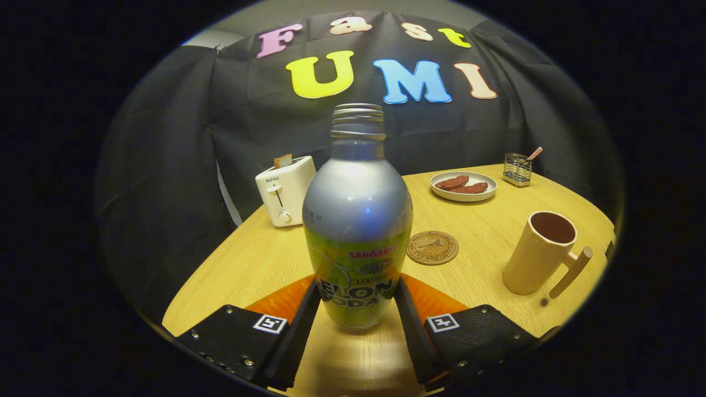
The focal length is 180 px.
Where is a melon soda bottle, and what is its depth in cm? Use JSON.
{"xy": [356, 213], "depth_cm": 7.6}
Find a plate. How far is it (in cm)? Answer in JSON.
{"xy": [466, 197], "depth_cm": 34.9}
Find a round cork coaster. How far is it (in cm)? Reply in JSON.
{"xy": [432, 247], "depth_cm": 24.6}
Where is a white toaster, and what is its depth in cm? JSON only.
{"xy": [283, 182], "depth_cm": 34.7}
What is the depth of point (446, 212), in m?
0.345
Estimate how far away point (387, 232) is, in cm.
8.1
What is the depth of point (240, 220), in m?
0.785
